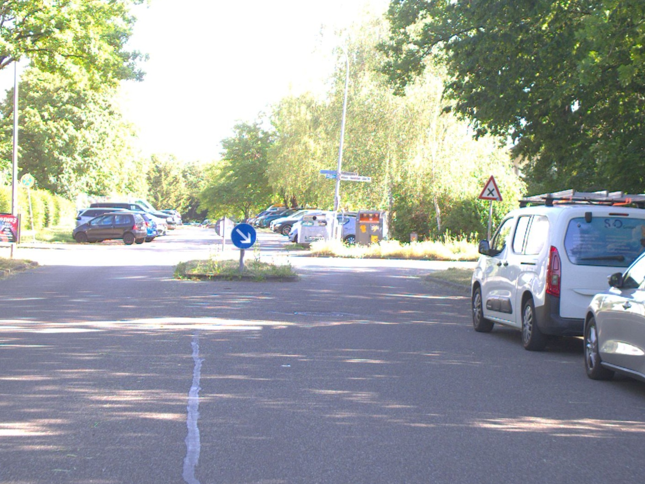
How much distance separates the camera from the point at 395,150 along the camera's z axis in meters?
75.1

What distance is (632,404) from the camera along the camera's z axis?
548 inches

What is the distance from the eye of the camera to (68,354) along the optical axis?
17.3 meters

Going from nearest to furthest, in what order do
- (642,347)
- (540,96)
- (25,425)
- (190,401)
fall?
(25,425), (190,401), (642,347), (540,96)

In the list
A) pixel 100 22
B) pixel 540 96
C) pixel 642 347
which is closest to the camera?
pixel 642 347

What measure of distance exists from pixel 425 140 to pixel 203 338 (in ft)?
162

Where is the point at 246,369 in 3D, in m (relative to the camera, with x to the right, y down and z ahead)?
(-0.76, 1.27, 15.75)

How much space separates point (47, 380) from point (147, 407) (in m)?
2.34

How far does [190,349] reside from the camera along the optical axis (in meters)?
18.1

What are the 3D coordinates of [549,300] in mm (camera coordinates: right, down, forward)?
(2678, 680, 18648)

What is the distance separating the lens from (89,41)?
4053cm

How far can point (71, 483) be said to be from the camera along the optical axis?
9007 mm

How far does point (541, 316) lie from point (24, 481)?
35.4ft

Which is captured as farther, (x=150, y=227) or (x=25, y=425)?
(x=150, y=227)

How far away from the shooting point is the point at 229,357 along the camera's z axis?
17055mm

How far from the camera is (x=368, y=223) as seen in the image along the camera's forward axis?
73586 mm

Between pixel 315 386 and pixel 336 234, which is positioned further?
pixel 336 234

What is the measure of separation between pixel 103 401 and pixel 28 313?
38.4 feet

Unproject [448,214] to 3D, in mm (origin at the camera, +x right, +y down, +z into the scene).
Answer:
(5597, -1209, 70142)

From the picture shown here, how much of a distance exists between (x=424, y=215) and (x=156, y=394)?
60876mm

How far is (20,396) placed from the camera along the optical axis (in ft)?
44.0

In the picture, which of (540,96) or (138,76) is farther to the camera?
(138,76)

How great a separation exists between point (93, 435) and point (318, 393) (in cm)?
314
